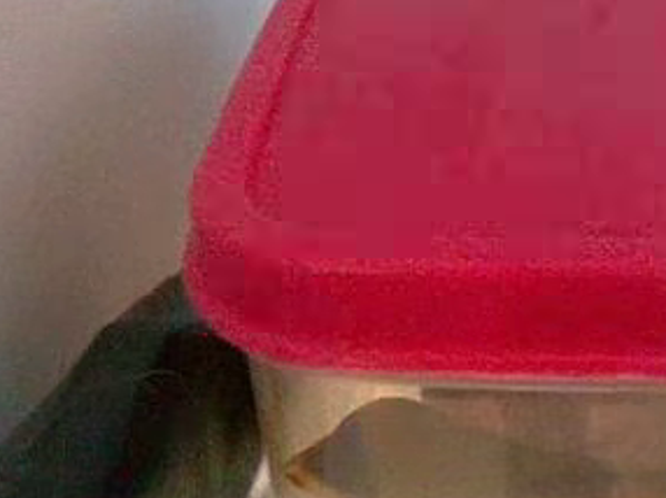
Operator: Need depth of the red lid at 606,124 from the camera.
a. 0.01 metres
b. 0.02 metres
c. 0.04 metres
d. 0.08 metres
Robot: d. 0.08 metres
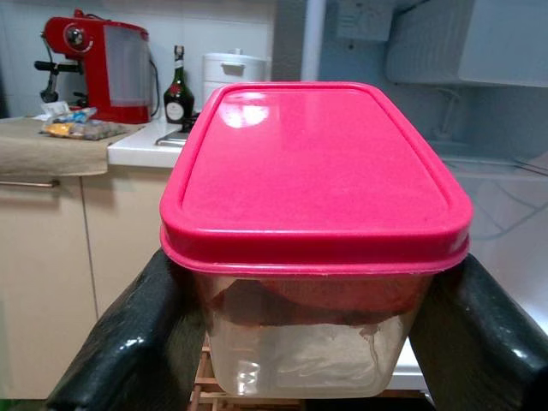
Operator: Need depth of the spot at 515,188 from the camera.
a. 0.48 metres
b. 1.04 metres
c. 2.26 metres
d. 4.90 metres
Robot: a. 0.48 metres
